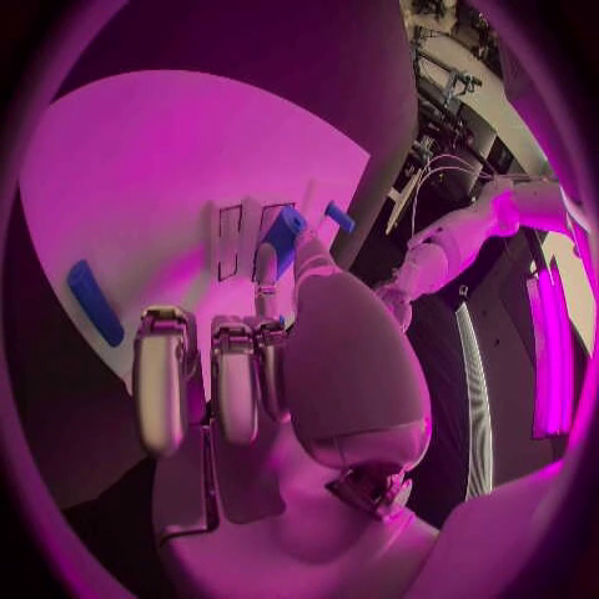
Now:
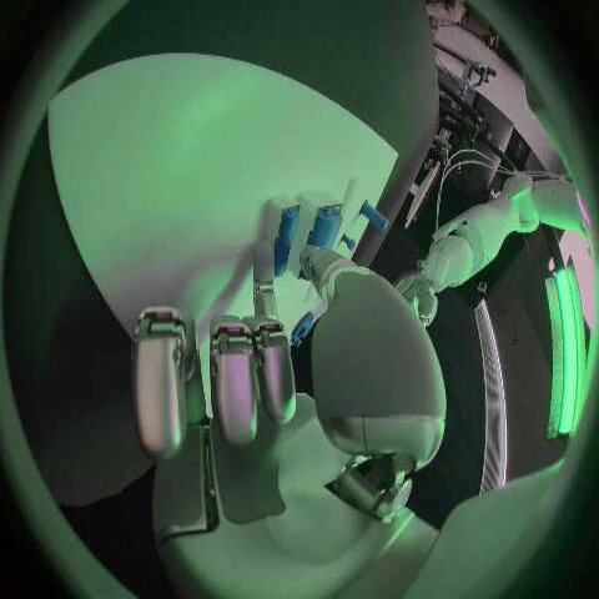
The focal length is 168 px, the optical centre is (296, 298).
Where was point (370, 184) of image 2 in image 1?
[338, 187]
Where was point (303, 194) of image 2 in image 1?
[252, 194]
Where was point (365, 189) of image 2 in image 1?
[327, 189]
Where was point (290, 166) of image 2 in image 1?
[233, 166]
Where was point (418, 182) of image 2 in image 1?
[398, 188]
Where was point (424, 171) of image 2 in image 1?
[405, 178]
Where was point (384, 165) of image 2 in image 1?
[355, 168]
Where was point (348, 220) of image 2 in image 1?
[313, 221]
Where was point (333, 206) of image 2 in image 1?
[284, 205]
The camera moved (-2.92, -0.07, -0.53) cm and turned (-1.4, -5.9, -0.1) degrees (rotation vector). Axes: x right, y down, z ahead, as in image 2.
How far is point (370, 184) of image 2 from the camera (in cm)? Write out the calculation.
In image 1: (338, 187)
Lens distortion: too large to triangulate
Depth by eye ≈ 21.6 cm
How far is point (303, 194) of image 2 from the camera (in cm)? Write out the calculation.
In image 1: (252, 194)
Lens distortion: too large to triangulate
Depth by eye ≈ 13.5 cm
